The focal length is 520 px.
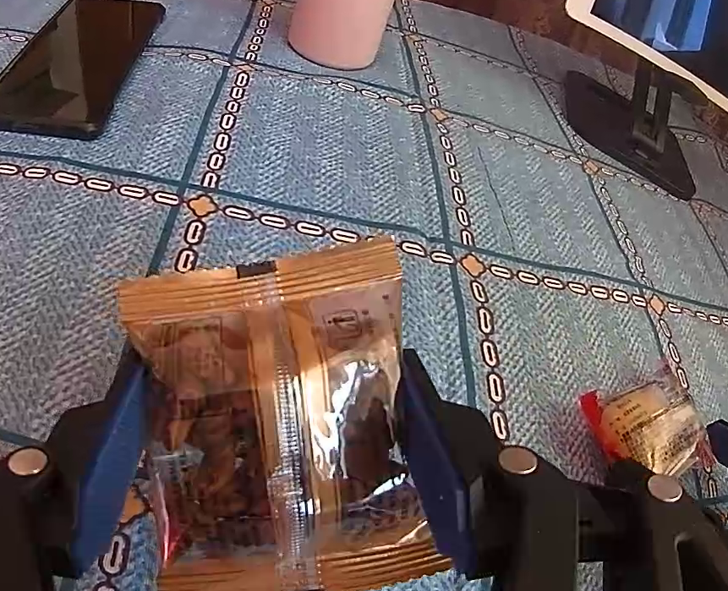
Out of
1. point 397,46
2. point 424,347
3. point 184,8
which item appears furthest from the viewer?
point 397,46

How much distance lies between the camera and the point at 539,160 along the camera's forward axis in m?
0.325

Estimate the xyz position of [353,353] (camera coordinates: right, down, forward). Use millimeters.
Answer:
(-2, 13, 112)

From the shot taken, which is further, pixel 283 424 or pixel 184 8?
pixel 184 8

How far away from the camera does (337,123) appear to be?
0.280m

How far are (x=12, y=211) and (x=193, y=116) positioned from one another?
10.8 cm

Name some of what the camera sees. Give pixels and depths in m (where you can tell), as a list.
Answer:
- black phone (66, 64): 0.236 m
- stand (624, 131): 0.396 m
- gold-edged clear snack packet (275, 423)

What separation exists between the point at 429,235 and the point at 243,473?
16.8 centimetres

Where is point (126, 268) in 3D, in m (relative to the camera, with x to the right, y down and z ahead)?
(-0.089, -0.009, 0.181)

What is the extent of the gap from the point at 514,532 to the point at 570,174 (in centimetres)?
30.7

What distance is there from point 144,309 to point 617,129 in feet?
1.391

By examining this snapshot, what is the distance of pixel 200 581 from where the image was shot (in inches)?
3.80

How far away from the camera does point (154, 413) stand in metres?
0.103

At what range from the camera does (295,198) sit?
233 millimetres

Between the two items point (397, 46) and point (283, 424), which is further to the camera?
point (397, 46)

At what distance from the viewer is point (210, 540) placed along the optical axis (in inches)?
3.87

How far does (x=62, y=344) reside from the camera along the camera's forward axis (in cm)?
15.4

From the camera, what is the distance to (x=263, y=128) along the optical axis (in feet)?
0.842
